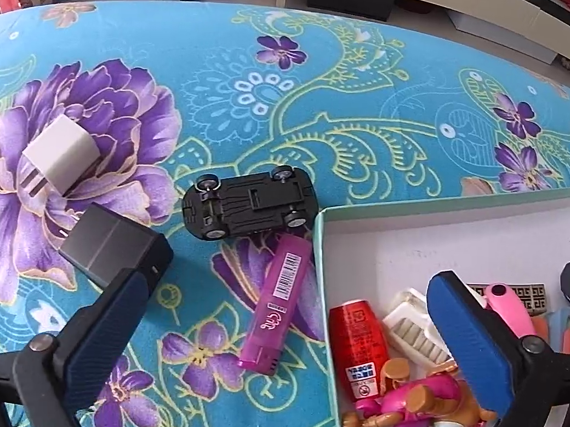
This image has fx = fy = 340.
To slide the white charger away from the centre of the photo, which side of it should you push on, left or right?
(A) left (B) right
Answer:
(B)
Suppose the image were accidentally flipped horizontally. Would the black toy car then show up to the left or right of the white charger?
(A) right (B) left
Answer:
(B)
